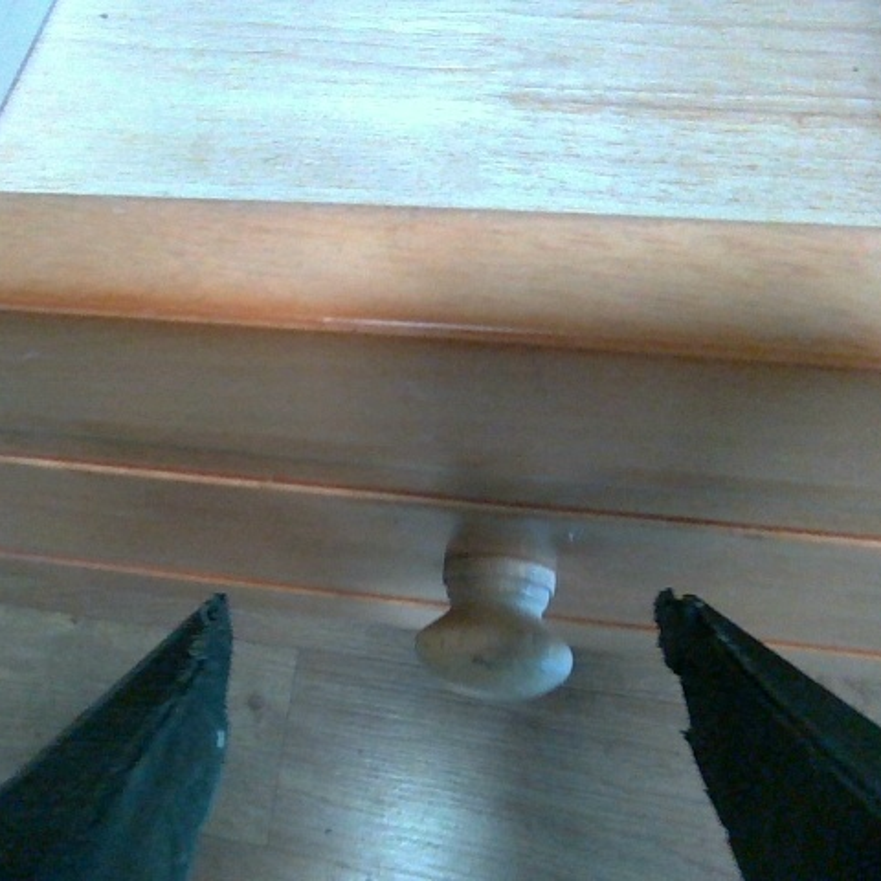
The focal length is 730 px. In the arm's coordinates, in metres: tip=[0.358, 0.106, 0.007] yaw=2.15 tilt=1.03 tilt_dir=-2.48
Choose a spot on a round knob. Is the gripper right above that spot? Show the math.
Round knob: pixel (494, 630)
Where the gripper would land: (443, 635)
Offset right in the image ~ 0.008 m
Offset up in the image ~ 0.001 m
Image right, in the arm's axes = (cos(yaw), sin(yaw)) = (cos(2.15), sin(2.15)) = (-0.547, 0.837)
Image up, in the arm's axes = (-sin(yaw), cos(yaw)) = (-0.837, -0.547)
Move = offset right * image right + offset up * image up = 0.008 * (-0.547, 0.837) + 0.001 * (-0.837, -0.547) = (-0.005, 0.006) m
Goal = tip + move = (0.358, 0.106) + (-0.005, 0.006) = (0.353, 0.112) m
Distance to move = sqrt((-0.005)**2 + 0.006**2) = 0.008 m
Lined up (within 0.02 m)? 0.008 < 0.02, so yes
